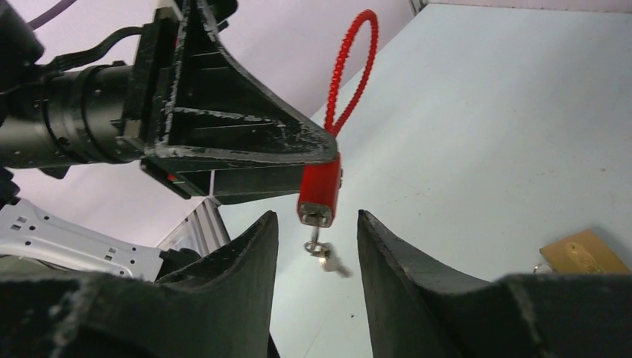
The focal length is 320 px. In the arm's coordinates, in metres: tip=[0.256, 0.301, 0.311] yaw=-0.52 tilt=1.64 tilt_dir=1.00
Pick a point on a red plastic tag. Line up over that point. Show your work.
Red plastic tag: pixel (321, 182)
Where the gripper would land: (317, 217)
Gap right in the picture: about 0.006 m
Gap up in the picture: about 0.013 m
Picture right, in the arm's axes = (cos(yaw), sin(yaw)) = (cos(-0.52), sin(-0.52)) = (0.868, -0.497)
Picture up, in the arm's axes = (-sin(yaw), cos(yaw)) = (0.497, 0.868)
Move = gap right * picture right + gap up * picture up = 0.006 * (0.868, -0.497) + 0.013 * (0.497, 0.868) = (0.012, 0.008) m
Goal = tip + move = (0.256, 0.301) + (0.012, 0.008) = (0.268, 0.309) m
Length of the move = sqrt(0.012^2 + 0.008^2) = 0.014 m
Lined up before moving (within 0.02 m)? 0.014 < 0.02, so yes
